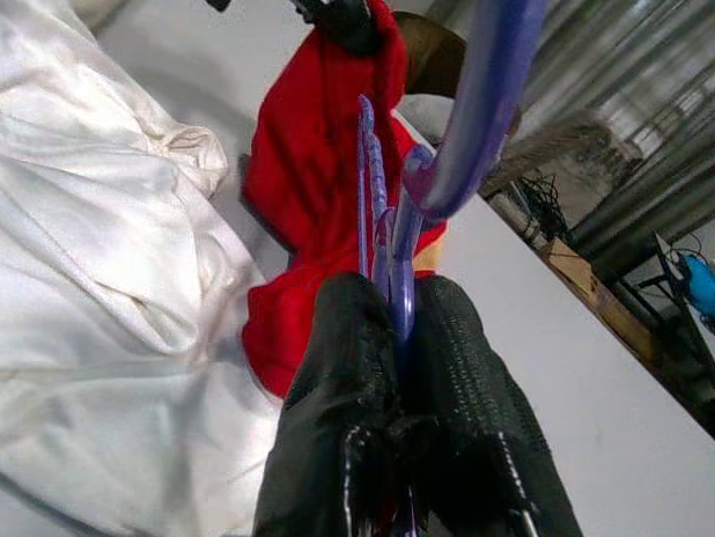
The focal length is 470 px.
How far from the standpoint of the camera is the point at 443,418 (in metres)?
0.06

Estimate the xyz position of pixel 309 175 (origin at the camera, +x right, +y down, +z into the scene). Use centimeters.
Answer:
(-3.0, -5.8, 29.4)

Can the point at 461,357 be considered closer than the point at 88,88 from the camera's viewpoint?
Yes

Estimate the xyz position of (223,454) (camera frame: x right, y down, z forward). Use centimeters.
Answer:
(-5.1, 7.1, 17.9)

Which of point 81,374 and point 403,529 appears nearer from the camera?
point 403,529

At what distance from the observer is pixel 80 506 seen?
13.8 centimetres

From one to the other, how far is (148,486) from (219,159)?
198 millimetres

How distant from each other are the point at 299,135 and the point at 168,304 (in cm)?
14.6

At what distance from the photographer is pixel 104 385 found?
15.7cm

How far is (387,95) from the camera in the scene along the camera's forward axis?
0.25 metres

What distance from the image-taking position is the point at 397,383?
7.0 cm

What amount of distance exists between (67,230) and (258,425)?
0.349ft

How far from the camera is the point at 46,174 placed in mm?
176

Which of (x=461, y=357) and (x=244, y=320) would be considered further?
(x=244, y=320)

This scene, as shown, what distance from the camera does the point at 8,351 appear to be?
0.14 meters

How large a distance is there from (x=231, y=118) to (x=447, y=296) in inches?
12.02

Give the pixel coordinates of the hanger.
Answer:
[385,241]

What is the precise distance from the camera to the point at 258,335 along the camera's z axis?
21.9 cm
